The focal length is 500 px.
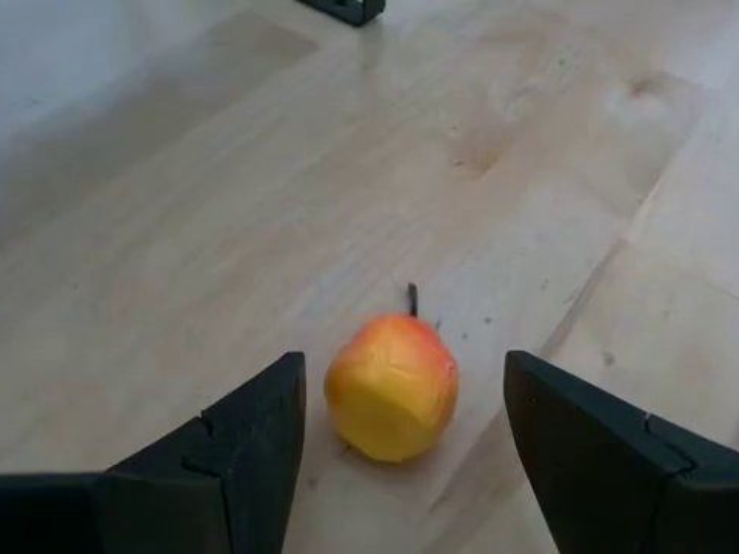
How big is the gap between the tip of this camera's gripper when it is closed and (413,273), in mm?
40

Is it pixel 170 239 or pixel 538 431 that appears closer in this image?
pixel 538 431

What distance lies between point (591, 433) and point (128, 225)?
13.6 cm

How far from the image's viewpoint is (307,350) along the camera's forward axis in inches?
5.02

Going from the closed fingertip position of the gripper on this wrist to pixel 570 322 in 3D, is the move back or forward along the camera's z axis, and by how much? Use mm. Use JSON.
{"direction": "forward", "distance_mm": 26}

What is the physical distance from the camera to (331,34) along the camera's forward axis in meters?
0.217

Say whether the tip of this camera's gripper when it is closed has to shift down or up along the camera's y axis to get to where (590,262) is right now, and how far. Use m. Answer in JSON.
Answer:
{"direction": "up", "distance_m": 0.025}

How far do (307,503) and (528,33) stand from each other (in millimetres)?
212

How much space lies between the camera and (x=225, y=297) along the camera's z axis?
13.6cm

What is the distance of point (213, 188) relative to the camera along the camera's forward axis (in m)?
0.160

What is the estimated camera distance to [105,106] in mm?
183

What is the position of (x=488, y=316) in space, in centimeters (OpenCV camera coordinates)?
(3.2, 1.1, 13.6)

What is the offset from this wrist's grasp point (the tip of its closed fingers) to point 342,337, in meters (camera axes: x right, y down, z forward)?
(-0.014, -0.004, 0.021)

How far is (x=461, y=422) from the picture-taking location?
0.118m

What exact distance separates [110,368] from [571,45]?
0.217m

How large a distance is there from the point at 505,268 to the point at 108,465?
11.3 cm

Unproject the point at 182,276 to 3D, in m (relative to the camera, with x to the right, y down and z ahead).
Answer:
(-0.053, 0.000, 0.140)

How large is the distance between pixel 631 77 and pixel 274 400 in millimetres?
201

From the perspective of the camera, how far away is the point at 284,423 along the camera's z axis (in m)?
0.084

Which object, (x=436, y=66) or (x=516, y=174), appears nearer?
(x=516, y=174)

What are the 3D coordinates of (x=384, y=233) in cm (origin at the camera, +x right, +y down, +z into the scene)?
(0.4, -1.3, 15.2)

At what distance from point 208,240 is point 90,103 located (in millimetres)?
86

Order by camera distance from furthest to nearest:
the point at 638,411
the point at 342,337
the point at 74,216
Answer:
the point at 74,216, the point at 342,337, the point at 638,411

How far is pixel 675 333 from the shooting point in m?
0.135

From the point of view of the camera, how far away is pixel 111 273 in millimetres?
139

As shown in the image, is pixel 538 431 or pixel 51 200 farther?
pixel 51 200

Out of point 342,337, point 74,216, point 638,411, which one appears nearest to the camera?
point 638,411
